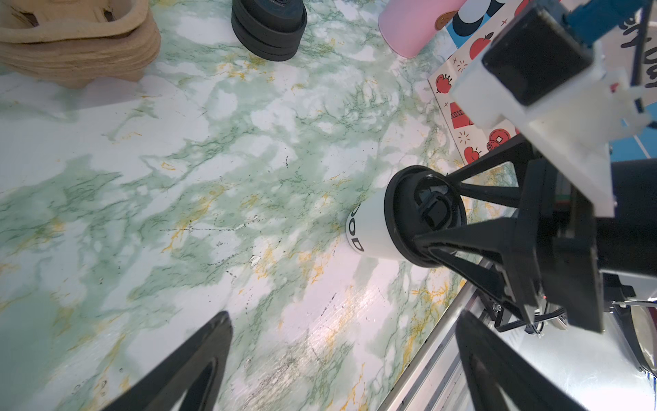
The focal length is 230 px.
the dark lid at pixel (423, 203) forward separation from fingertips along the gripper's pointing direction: 11.0 cm
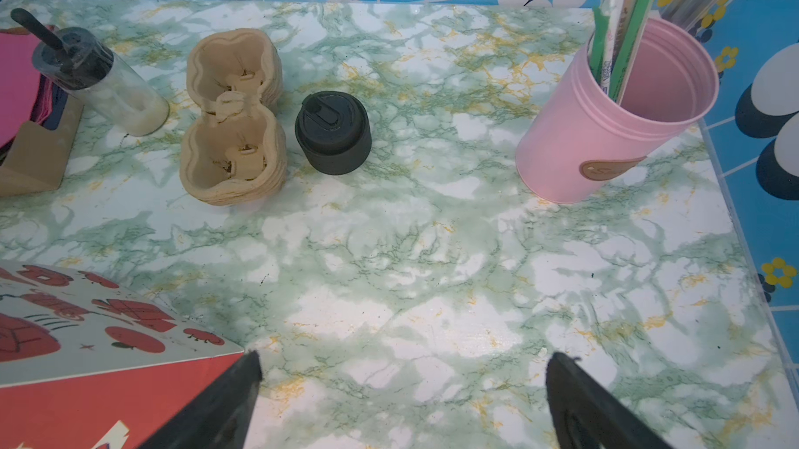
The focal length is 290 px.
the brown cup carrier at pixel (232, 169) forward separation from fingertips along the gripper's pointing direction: 27.2 cm
